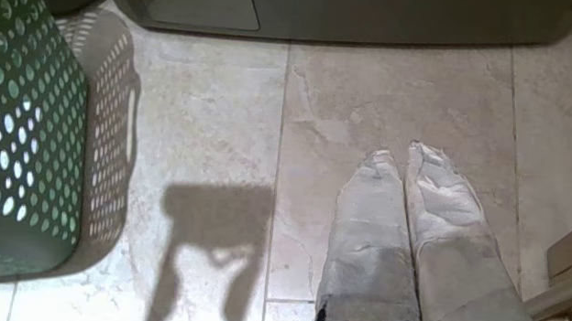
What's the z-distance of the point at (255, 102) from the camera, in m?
0.866 m
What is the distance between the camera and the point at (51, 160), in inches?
28.8 in
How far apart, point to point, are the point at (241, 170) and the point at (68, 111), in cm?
23.2 cm
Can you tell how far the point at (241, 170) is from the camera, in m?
0.831 m
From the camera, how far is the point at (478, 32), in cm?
80.4 cm
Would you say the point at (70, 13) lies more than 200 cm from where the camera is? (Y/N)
N
